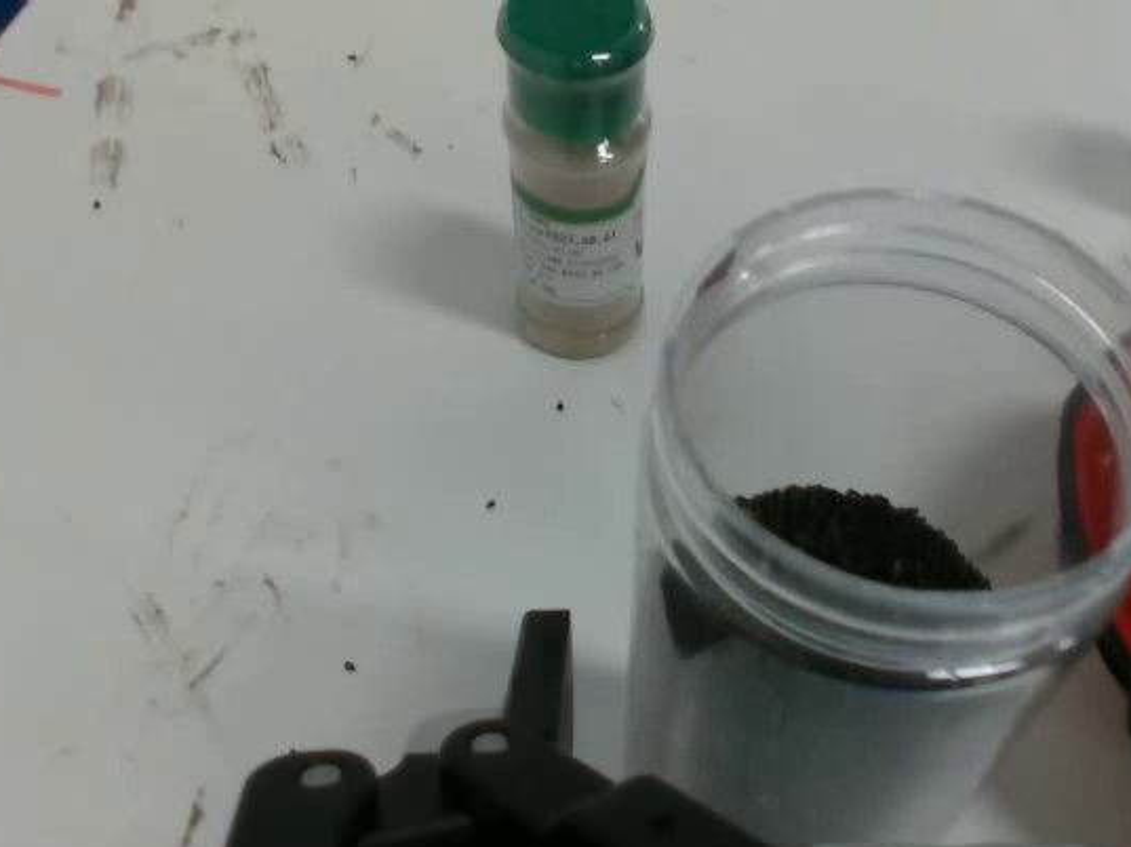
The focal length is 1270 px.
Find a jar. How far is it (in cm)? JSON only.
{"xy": [885, 342], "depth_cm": 18.6}
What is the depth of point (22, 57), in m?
0.425
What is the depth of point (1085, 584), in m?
0.137
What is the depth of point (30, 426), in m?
0.348
